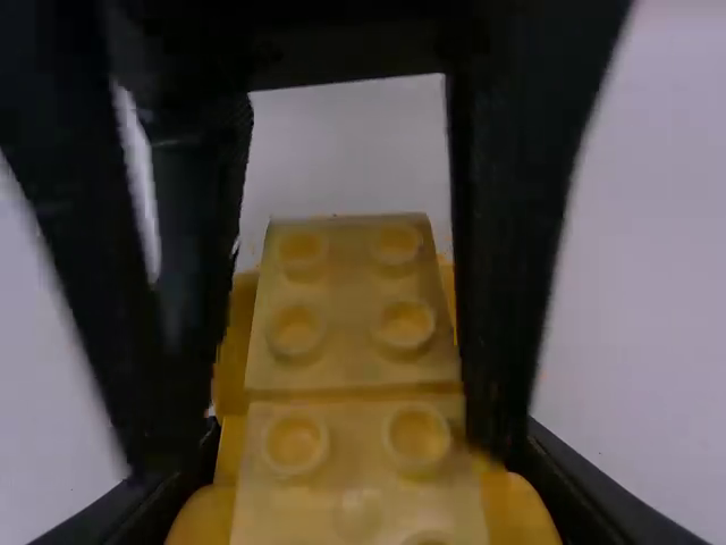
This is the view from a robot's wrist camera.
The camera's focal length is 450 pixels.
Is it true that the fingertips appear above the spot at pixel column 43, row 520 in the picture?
yes
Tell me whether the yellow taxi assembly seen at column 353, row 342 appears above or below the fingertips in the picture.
above
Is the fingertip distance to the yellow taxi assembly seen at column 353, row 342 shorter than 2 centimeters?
no
